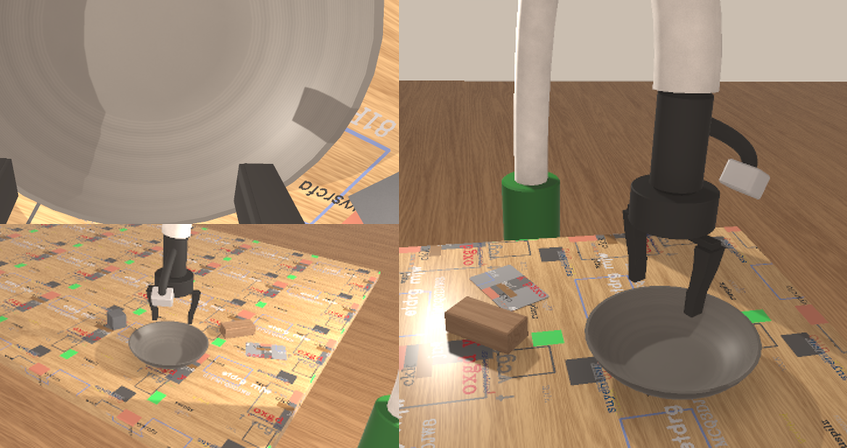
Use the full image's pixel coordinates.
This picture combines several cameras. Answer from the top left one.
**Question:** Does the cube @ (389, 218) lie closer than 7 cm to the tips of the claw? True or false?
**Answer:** False.

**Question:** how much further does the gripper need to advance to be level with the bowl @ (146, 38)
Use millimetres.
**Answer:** 73 mm.

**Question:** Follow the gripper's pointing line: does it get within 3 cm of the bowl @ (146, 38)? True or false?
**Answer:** True.

